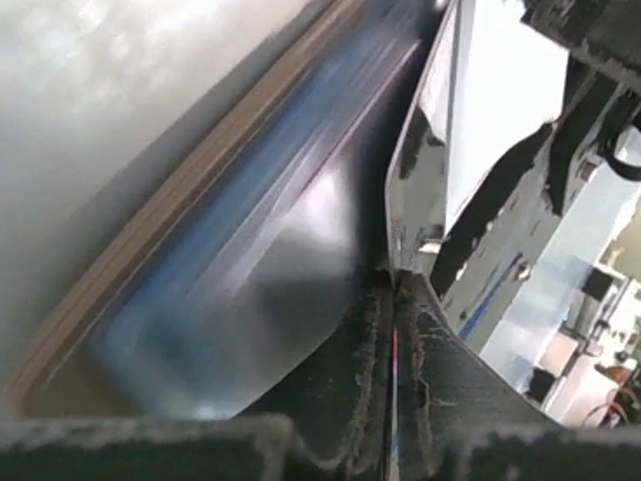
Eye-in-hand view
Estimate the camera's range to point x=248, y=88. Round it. About 10 cm from the camera.
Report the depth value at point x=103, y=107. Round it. Maybe 8 cm.
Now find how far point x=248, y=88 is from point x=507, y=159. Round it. Somewhere around 18 cm.
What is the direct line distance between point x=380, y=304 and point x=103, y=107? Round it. It's about 6 cm.
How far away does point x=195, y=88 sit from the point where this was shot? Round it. Its depth is about 10 cm.
